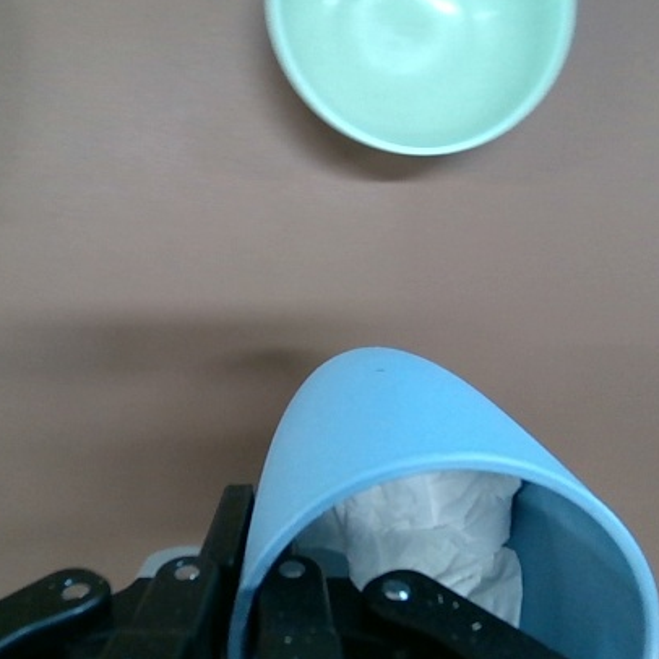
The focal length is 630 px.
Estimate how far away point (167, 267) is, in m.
0.321
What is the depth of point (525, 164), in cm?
33.8
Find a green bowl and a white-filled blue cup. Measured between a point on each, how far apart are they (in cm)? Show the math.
Green bowl: at (422, 2), depth: about 31.2 cm
White-filled blue cup: at (379, 416), depth: about 13.9 cm
Offset in the image plane: about 17.5 cm
Depth offset = 31.2 - 13.9 = 17.3 cm
Total distance = sqrt(offset in the image plane^2 + depth offset^2) = sqrt(17.5^2 + 17.3^2) = 24.6 cm
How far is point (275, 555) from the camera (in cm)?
11.3
